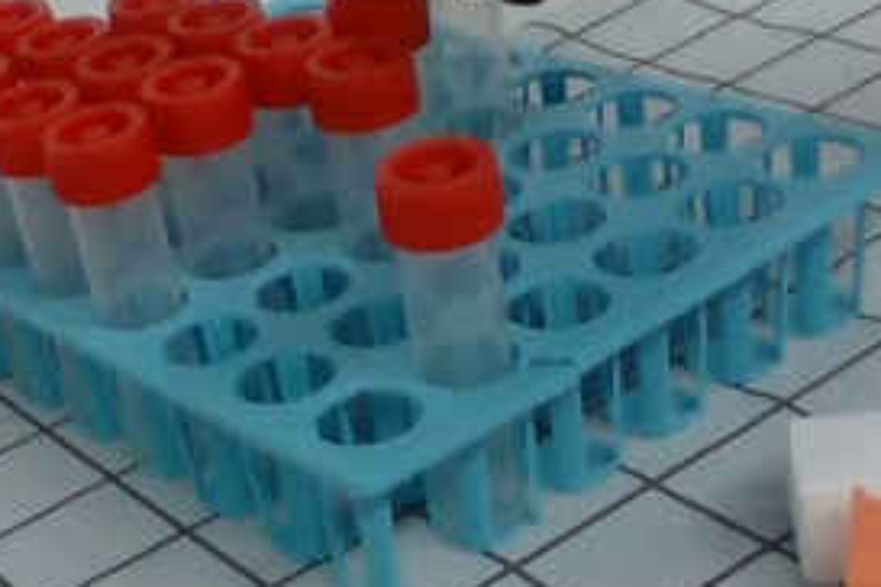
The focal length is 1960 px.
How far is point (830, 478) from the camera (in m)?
0.471
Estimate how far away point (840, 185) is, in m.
0.518
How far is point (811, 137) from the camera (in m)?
0.543
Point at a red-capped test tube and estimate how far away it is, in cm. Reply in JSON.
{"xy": [198, 98], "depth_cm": 52.0}
